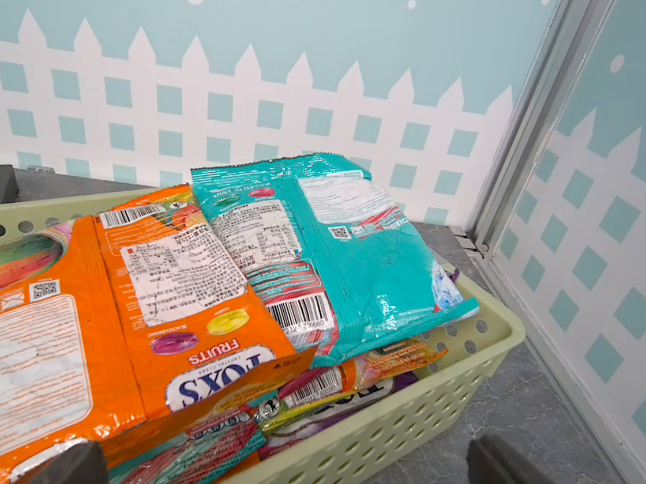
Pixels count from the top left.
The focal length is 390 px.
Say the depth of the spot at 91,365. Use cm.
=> 13.9 centimetres.
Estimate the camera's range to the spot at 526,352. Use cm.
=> Its depth is about 34.5 centimetres.
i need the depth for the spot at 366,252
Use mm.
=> I'd say 230 millimetres.
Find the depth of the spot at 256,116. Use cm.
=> That's 47.3 centimetres.
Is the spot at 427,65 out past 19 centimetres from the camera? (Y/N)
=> Y
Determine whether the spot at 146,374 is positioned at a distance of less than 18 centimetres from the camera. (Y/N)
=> Y
